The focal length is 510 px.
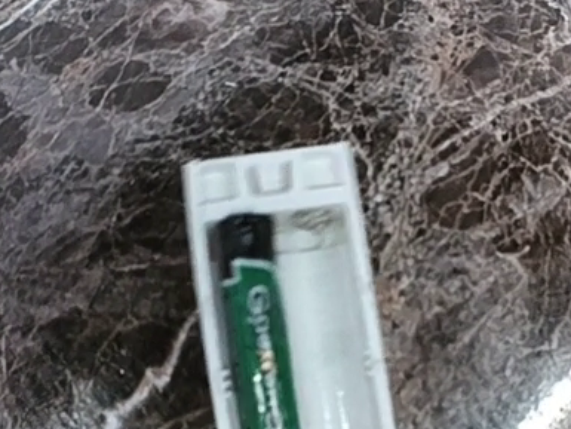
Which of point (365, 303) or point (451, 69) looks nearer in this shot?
point (365, 303)

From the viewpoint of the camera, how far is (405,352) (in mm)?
102

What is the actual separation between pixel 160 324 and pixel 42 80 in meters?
0.07

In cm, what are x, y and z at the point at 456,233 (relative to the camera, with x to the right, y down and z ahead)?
(3.8, 0.4, 10.9)

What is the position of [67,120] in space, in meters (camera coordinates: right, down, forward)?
(-0.053, -0.023, 0.115)

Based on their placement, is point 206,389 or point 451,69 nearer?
point 206,389

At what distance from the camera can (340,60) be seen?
120 mm

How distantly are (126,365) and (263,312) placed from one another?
39 mm

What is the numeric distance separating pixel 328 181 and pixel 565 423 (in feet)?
0.26

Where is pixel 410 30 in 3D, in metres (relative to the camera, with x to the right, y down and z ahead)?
(0.031, -0.048, 0.124)

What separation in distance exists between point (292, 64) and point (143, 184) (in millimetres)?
45

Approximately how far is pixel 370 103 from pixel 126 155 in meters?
0.06

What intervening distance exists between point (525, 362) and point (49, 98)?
129 millimetres

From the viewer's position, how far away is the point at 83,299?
103mm

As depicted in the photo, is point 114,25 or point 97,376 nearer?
point 97,376

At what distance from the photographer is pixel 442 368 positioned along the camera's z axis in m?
0.10

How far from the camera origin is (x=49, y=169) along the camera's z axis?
11.1cm

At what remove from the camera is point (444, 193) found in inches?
4.40

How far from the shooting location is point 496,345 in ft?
0.34

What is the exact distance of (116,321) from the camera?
0.335ft

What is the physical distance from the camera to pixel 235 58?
12.0cm
